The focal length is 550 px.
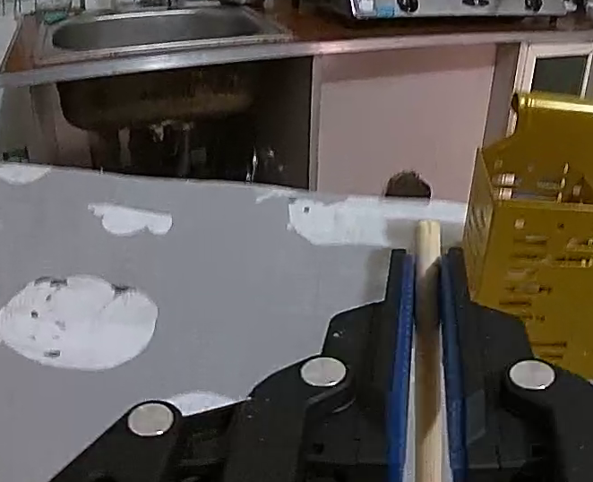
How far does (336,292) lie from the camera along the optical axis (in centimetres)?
40.6

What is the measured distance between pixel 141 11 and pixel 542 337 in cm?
124.6

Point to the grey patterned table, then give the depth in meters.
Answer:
(66, 276), 0.406 meters

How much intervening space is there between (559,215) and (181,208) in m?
0.336

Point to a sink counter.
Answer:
(157, 36)

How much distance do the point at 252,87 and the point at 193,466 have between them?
1135 mm

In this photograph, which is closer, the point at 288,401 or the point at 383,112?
the point at 288,401

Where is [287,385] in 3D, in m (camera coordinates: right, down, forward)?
(-0.002, 0.021, 0.080)

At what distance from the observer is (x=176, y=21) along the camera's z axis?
1185 mm

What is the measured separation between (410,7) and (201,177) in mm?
760

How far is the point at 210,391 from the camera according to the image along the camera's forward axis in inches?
12.92

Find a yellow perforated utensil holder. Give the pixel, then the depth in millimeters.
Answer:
(592, 276), 281 millimeters

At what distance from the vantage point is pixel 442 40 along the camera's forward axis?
114.5 cm

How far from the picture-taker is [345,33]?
109.4 cm

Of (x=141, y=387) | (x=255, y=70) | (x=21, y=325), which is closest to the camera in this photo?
(x=141, y=387)

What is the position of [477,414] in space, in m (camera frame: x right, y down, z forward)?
(0.024, 0.025, 0.073)

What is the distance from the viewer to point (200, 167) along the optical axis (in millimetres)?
1556

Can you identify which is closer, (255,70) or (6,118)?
(255,70)

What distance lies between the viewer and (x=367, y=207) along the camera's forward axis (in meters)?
0.496

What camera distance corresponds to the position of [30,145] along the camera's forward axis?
923mm
